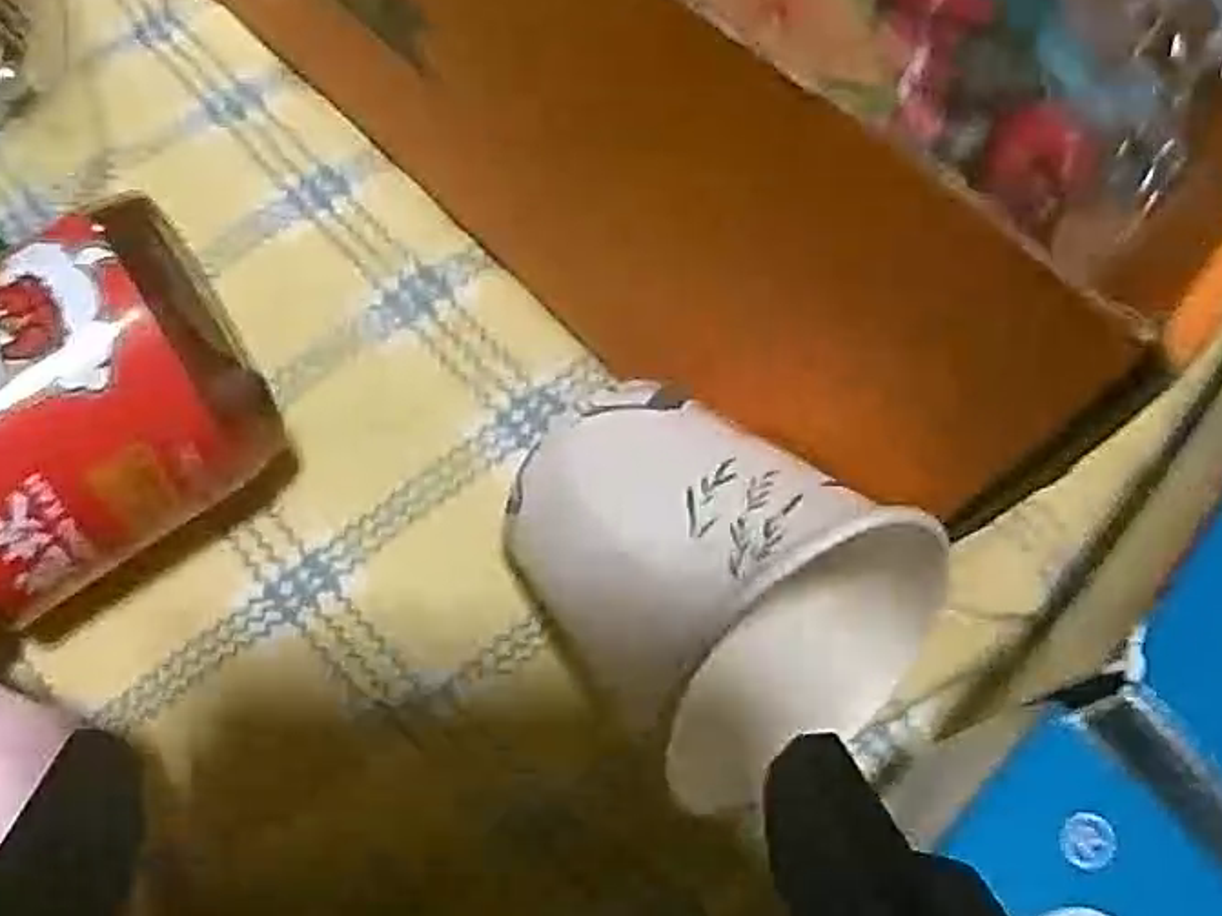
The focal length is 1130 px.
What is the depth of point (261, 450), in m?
0.163
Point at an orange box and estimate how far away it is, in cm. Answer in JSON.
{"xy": [700, 213], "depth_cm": 13.2}
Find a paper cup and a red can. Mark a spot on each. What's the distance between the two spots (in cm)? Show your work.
Paper cup: pixel (731, 592), depth ≈ 12.7 cm
Red can: pixel (2, 445), depth ≈ 13.9 cm
Difference in the image plane ≈ 9.3 cm
Depth difference = 13.9 - 12.7 = 1.2 cm
Distance = √(difference in the image plane² + depth difference²) = √(9.3² + 1.2²) = 9.4 cm
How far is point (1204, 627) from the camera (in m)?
0.116
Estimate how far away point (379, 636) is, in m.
0.173
